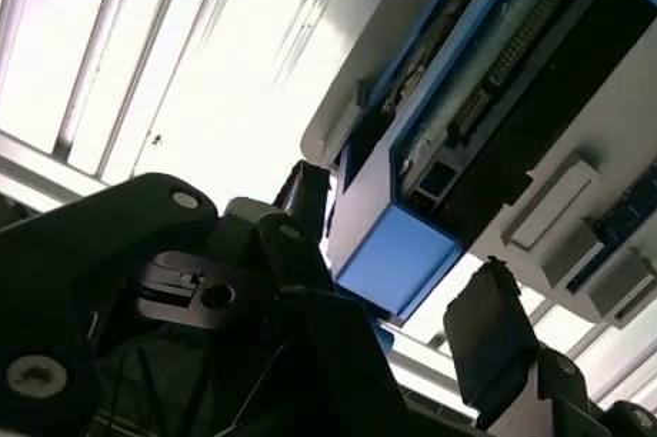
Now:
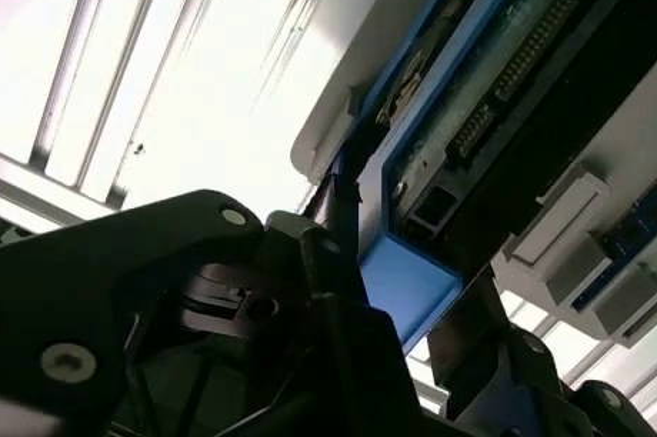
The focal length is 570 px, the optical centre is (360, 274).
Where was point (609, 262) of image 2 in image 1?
[601, 246]
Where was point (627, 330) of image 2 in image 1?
[619, 312]
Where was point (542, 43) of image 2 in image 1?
[530, 34]
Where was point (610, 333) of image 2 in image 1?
[603, 315]
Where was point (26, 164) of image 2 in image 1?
[50, 154]
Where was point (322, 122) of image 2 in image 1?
[330, 114]
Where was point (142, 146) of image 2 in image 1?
[159, 137]
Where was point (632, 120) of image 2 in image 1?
[622, 112]
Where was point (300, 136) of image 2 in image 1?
[309, 128]
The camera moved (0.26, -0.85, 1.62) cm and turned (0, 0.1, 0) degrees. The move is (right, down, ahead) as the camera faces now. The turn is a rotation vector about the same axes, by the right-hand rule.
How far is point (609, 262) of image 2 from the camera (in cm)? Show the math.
Match in image 1: (601, 246)
Lens distortion: small
Without the rotation = (601, 246) rotated by (0, -0.1, 0) degrees = (600, 246)
Parallax in y = 246 - 262 = -16 px
Pixels from centre = 246 - 274 = -28 px
Depth = (focal length * move down - pixels from centre * move ahead) / parallax = (570 * (-0.85) - (-28) * 1.62) / (-16) = (-484.5 - (-45.36)) / (-16) = -439.14 / (-16) = 27.4 cm
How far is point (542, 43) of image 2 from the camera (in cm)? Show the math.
Match in image 1: (530, 34)
Lens distortion: small
Without the rotation = (530, 34) rotated by (0, -0.1, 0) degrees = (529, 34)
Parallax in x = 529 - 542 = -13 px
Pixels from centre = 529 - 360 = 169 px
Depth = (focal length * move right - pixels from centre * move ahead) / parallax = (570 * 0.26 - 169 * 1.62) / (-13) = (148.2 - 273.78) / (-13) = -125.58 / (-13) = 9.7 cm
